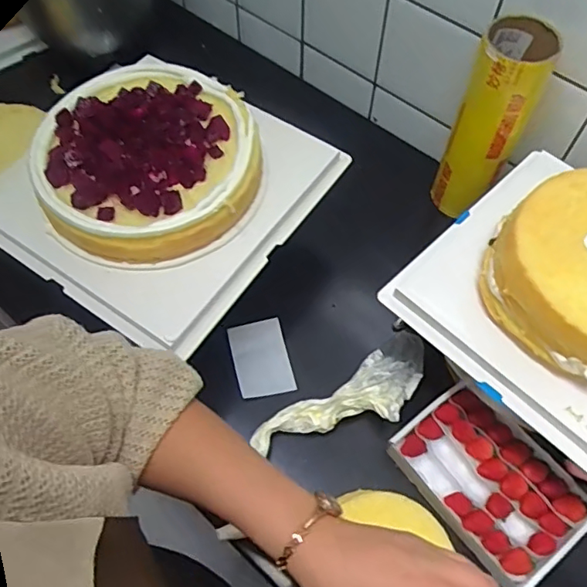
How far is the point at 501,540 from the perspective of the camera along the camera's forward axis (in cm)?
56.4

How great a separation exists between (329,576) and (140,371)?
0.613ft

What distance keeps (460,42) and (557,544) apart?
73.9cm

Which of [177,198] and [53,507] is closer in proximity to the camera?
[53,507]

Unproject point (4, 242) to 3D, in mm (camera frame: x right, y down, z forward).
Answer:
(-329, -58, 626)

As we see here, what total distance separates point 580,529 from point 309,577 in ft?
1.19

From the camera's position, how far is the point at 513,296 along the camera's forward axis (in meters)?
0.50

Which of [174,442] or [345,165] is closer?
[174,442]

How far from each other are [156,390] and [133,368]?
0.02 meters

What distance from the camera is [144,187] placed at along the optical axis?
575mm

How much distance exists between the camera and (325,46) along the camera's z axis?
1009mm

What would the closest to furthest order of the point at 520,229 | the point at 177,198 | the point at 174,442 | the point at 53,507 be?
1. the point at 53,507
2. the point at 174,442
3. the point at 520,229
4. the point at 177,198

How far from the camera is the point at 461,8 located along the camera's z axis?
32.89 inches

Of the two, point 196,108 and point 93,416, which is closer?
point 93,416

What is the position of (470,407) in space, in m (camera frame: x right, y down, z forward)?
(0.203, 0.131, 0.631)

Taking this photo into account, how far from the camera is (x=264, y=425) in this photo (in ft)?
2.06

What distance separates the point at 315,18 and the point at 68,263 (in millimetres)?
605

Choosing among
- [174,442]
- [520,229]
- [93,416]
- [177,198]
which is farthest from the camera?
[177,198]

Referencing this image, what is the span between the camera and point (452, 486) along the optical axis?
0.60 m

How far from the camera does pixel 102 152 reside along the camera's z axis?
59.2 cm

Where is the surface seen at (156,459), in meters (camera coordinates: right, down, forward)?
(-0.095, 0.115, 0.383)

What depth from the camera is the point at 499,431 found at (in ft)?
2.04

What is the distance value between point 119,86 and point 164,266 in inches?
9.12
